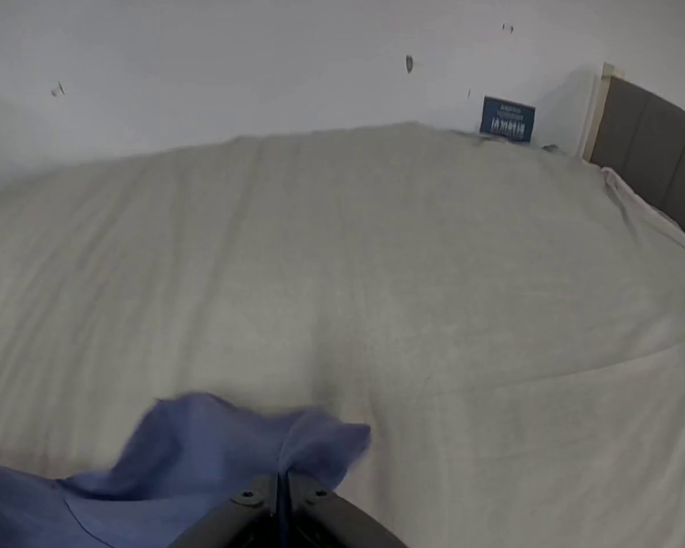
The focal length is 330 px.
Prompt: How far back from the lens is the spot at pixel (408, 158)? I need it in centimeters. Return JSON.
Response: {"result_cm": 61.1}

Prompt: What's the z-distance of the spot at pixel (61, 120) from the camera? I need it in centimeters. Return JSON.
Response: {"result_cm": 67.6}

Prompt: At what distance from the camera does the spot at pixel (155, 468) appear? I need it in centimeters. Return JSON.
Response: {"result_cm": 16.6}

Prompt: how far is it the spot at pixel (61, 120) to the spot at pixel (33, 160)
I need it in centimeters. Return JSON.
Response: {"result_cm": 19.9}

Prompt: What distance is the spot at pixel (132, 305) from the camera at? I need it in centimeters. Return JSON.
Response: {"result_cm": 29.8}

